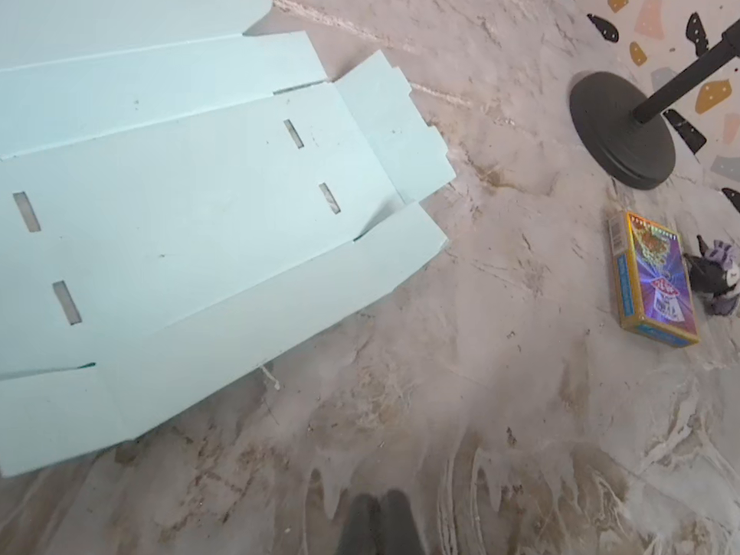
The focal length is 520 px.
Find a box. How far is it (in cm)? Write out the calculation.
Location: (655, 299)
Endpoints: (641, 217), (660, 341)
Size in pixels = sqrt((660 - 641)^2 + (341 - 217)^2) = 125 px
True size: about 9.1 cm
Distance from the camera = focal length * true size / size in pixels = 520 * 9.1 / 125 = 37.9 cm
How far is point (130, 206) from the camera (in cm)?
25.5
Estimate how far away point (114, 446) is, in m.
0.21
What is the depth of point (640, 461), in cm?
33.1
